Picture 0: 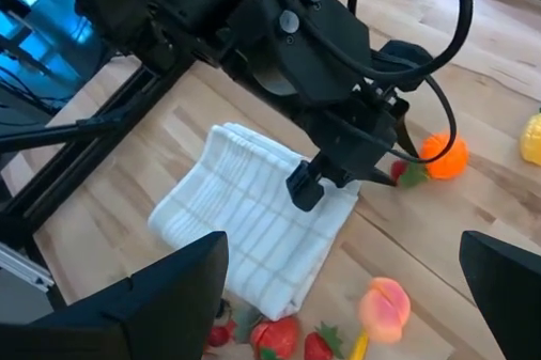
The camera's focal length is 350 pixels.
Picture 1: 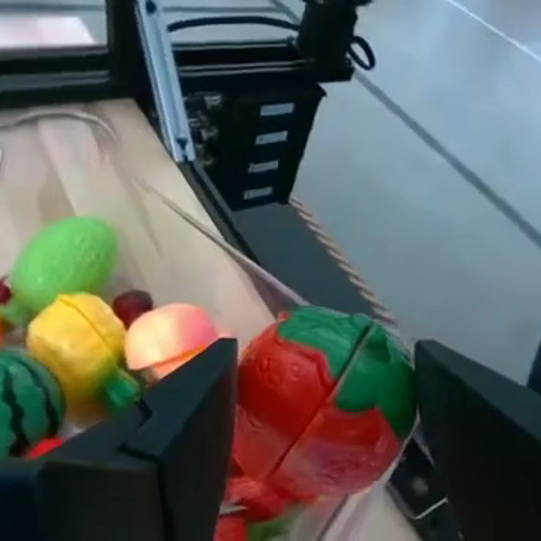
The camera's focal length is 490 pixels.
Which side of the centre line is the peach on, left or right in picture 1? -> left
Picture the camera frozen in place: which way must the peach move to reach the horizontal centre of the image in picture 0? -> left
